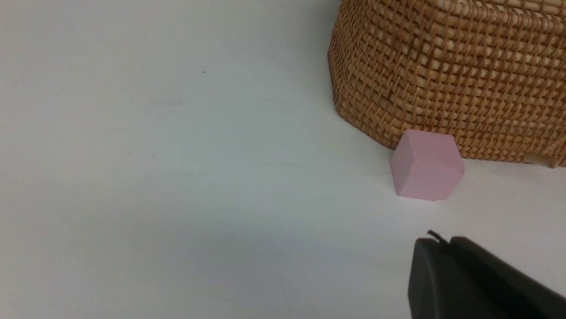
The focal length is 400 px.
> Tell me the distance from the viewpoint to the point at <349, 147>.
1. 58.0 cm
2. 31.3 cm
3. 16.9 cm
2.
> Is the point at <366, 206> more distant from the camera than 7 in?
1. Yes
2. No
1.
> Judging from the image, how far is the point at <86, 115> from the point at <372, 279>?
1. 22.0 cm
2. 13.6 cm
1.
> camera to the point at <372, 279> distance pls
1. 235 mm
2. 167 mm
1.
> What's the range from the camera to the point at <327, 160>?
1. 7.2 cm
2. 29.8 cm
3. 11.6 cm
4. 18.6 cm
2.
